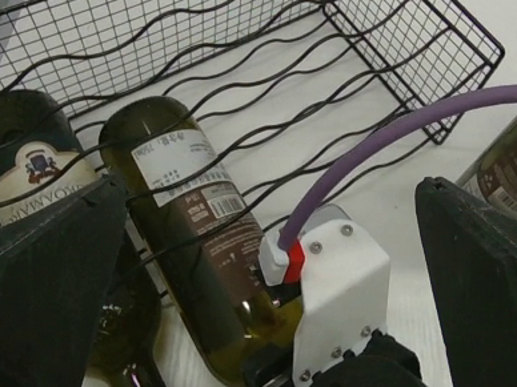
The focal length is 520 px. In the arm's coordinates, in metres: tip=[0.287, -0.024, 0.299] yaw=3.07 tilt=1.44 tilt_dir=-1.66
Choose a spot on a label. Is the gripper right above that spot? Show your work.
Label: at (39, 164)
Spot straight below the gripper: (236, 352)
Offset right in the picture ≈ -0.144 m
Offset up in the picture ≈ 0.104 m
Picture right, in the arm's axes = (cos(yaw), sin(yaw)) = (cos(3.07), sin(3.07)) = (-0.997, 0.072)
Picture up, in the arm's axes = (-sin(yaw), cos(yaw)) = (-0.072, -0.997)
Move = offset right · picture right + offset up · picture up = -0.144 · (-0.997, 0.072) + 0.104 · (-0.072, -0.997) = (0.136, -0.114) m
Goal = tip + move = (0.287, -0.024) + (0.136, -0.114) = (0.423, -0.138) m
Length of the move = √(0.136² + (-0.114)²) = 0.177 m
Lined up (within 0.02 m)? 0.177 ≥ 0.02, so no
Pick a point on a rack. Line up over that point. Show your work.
Rack: at (305, 3)
Spot straight below the gripper: (236, 352)
Offset right in the picture ≈ 0.055 m
Offset up in the picture ≈ 0.354 m
Picture right, in the arm's axes = (cos(yaw), sin(yaw)) = (cos(3.07), sin(3.07)) = (-0.997, 0.072)
Picture up, in the arm's axes = (-sin(yaw), cos(yaw)) = (-0.072, -0.997)
Move = offset right · picture right + offset up · picture up = 0.055 · (-0.997, 0.072) + 0.354 · (-0.072, -0.997) = (-0.080, -0.349) m
Goal = tip + move = (0.287, -0.024) + (-0.080, -0.349) = (0.207, -0.373) m
Length of the move = √((-0.080)² + (-0.349)²) = 0.358 m
Already lined up (within 0.02 m)? 0.358 ≥ 0.02, so no
